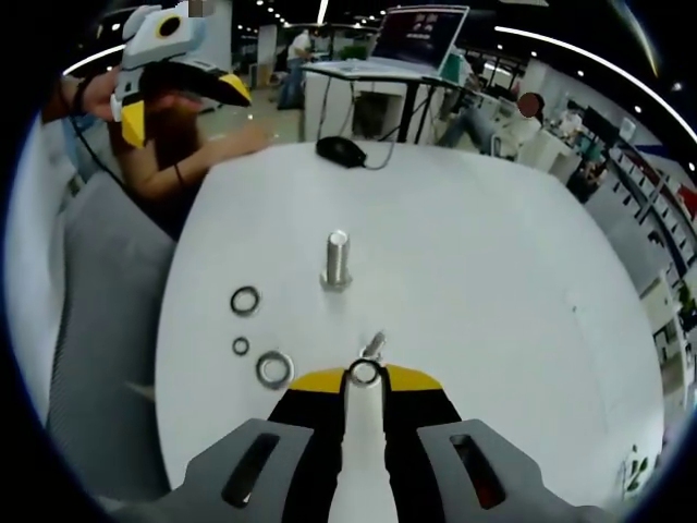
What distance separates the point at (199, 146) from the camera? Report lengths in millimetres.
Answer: 543 millimetres.
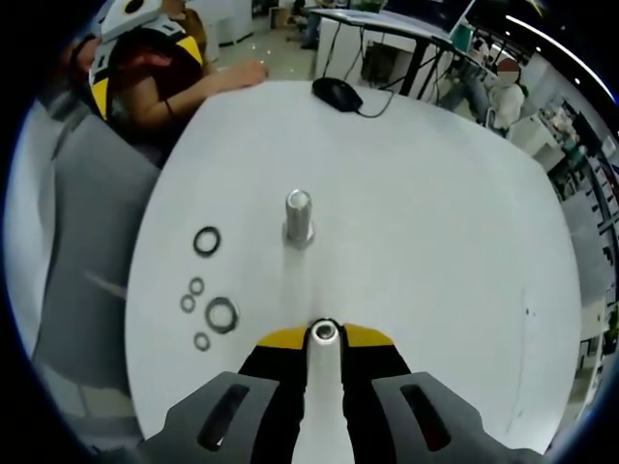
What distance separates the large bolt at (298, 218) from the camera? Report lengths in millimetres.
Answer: 161 millimetres.
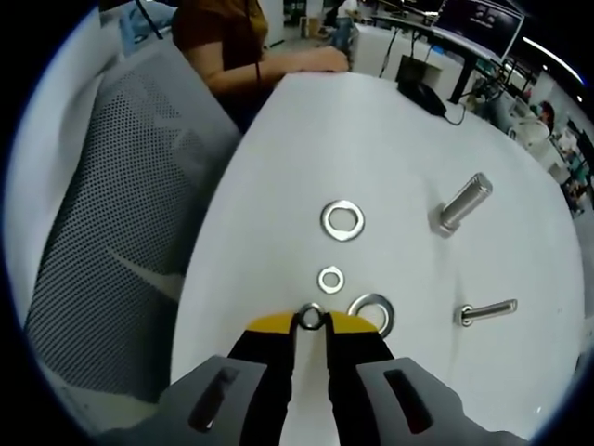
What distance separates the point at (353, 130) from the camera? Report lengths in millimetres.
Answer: 214 millimetres.
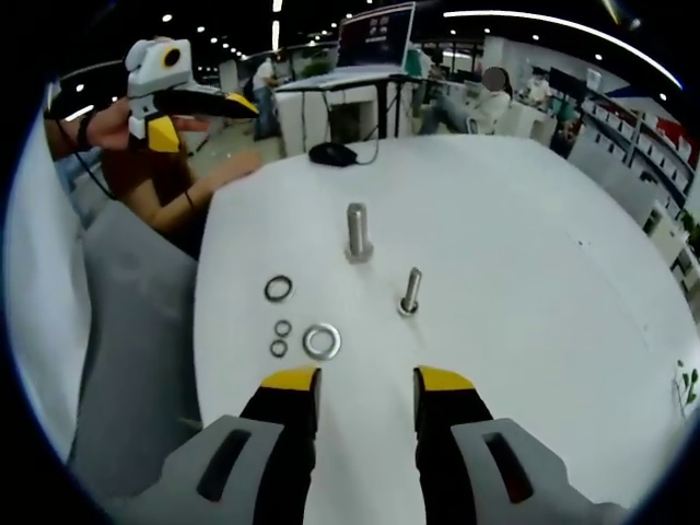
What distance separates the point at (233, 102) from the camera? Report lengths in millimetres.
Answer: 181 millimetres.
